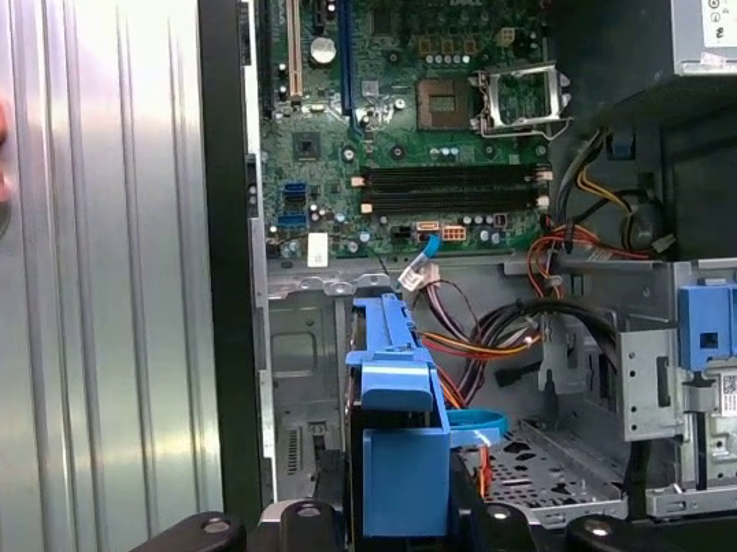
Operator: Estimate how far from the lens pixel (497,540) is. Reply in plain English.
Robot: The range from the camera to pixel (497,540) is 0.103 m.
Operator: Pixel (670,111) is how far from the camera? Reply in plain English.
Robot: From the lens, pixel (670,111) is about 0.392 m away.
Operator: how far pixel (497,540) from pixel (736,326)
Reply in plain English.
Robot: Between pixel (497,540) and pixel (736,326), the distance is 0.269 m.
